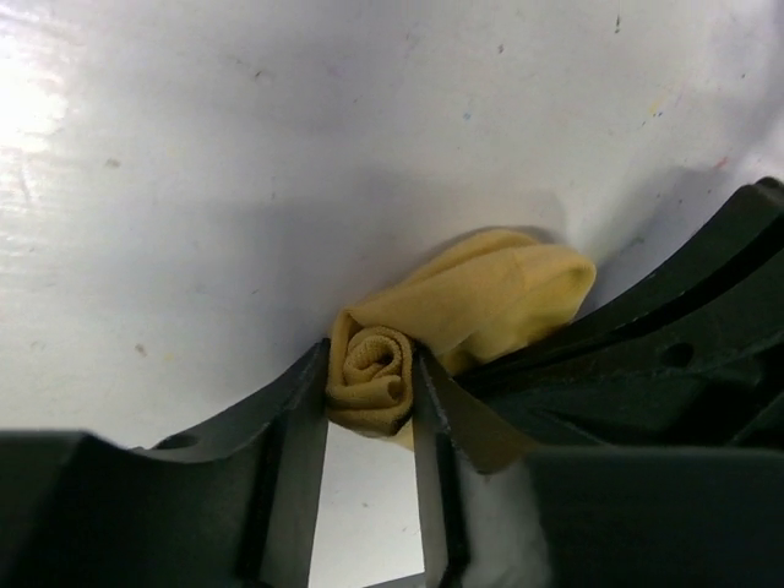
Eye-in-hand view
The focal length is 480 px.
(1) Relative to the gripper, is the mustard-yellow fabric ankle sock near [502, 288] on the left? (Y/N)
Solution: N
